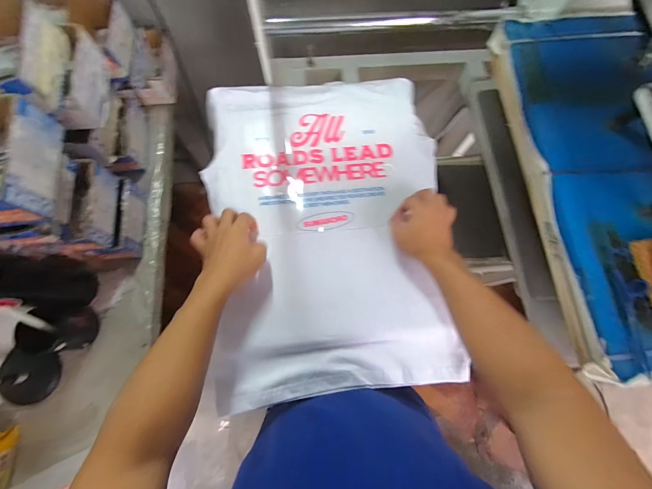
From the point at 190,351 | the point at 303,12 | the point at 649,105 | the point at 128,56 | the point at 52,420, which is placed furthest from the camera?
the point at 303,12

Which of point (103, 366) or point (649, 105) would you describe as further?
point (103, 366)

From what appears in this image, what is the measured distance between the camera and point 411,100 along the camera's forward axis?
0.62 metres

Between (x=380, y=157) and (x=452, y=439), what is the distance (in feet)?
4.21

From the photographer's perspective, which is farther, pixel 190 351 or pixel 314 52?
pixel 314 52

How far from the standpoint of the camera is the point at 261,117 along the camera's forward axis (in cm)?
59.5

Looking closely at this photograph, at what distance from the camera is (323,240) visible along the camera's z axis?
1.763ft

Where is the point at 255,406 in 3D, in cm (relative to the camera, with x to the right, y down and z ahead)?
(-11.3, 25.9, 47.6)

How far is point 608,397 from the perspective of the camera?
0.87 metres

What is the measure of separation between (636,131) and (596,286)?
0.806 feet

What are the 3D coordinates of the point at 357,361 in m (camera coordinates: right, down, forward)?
(0.054, 0.196, 0.499)

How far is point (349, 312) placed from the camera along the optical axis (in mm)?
519

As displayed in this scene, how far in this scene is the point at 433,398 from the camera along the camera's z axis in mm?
1327

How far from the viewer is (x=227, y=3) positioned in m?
0.76

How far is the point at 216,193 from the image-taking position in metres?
0.56

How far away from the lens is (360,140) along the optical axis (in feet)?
1.94

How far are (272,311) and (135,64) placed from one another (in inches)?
26.43

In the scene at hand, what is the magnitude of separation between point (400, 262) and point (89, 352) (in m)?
0.65

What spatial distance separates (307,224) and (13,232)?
0.44 m

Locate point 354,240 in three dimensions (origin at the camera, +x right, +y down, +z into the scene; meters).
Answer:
(0.052, -0.007, 0.538)

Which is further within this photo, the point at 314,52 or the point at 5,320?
the point at 314,52

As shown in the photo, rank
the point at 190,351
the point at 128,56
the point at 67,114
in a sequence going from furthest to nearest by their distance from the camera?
the point at 128,56
the point at 67,114
the point at 190,351

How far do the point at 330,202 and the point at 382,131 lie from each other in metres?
0.18
